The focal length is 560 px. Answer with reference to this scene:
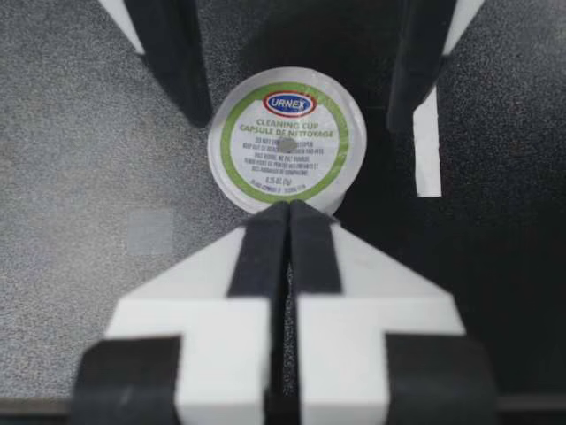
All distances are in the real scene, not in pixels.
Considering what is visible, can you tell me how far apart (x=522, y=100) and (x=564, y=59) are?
0.91 inches

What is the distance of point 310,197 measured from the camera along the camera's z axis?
17.8 centimetres

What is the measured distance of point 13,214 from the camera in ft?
0.738

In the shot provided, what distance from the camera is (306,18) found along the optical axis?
0.746ft

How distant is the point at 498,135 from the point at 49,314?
0.181 m

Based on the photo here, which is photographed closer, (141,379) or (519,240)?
(141,379)

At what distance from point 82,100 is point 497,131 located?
165 millimetres

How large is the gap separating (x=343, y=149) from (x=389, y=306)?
0.382ft

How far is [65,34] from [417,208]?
0.165m

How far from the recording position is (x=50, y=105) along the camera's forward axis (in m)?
0.234

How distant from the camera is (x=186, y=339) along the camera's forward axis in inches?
2.58

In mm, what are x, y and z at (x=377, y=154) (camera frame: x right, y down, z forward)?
(36, -25, 211)

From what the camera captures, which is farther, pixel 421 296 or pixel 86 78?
pixel 86 78

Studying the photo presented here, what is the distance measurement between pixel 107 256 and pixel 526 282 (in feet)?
0.502

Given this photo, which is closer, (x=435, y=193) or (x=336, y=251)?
(x=336, y=251)

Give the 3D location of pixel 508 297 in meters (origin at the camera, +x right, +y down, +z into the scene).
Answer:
(0.078, 0.027, 0.193)

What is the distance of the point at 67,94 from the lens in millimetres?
234

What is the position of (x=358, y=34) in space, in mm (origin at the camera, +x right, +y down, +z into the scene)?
(31, -74, 223)

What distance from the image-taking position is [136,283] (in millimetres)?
211

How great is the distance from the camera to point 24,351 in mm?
212

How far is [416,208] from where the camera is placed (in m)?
0.205

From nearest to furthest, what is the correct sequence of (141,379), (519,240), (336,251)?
(141,379), (336,251), (519,240)

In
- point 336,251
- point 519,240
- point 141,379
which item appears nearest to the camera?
point 141,379
